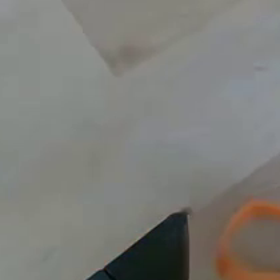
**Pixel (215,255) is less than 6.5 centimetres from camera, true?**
no

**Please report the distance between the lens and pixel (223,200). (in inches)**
~4.8 inches

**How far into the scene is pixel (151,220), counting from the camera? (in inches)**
~4.9 inches

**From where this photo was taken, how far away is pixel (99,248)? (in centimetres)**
~12.4 centimetres

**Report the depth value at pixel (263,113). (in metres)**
~0.125 metres

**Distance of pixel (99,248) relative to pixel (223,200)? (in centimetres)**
~3.7 centimetres

